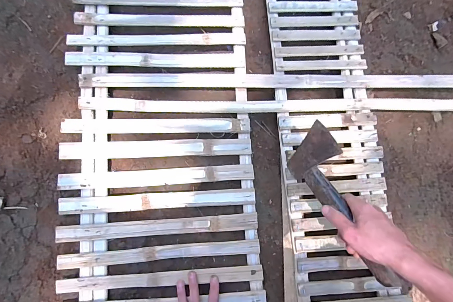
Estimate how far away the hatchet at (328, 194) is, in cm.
44.4
